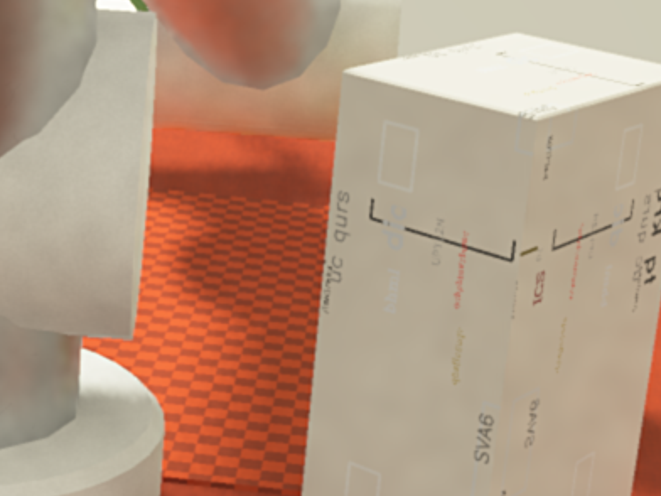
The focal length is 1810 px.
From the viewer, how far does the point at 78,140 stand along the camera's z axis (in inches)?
19.59

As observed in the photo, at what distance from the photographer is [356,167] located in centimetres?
51.9

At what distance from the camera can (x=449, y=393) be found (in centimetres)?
51.6

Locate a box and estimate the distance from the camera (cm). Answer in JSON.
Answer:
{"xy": [488, 318], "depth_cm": 50.3}

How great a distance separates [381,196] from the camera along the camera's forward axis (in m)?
0.516

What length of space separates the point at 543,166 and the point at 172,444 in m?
0.204

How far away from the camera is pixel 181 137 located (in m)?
1.034

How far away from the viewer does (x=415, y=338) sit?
0.519 m

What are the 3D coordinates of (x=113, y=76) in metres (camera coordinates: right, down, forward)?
(-0.061, -0.048, 0.505)

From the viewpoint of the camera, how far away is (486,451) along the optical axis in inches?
20.17

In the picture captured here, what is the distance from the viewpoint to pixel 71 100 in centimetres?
50.1

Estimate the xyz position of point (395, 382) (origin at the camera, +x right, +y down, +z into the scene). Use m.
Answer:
(0.019, 0.039, 0.526)
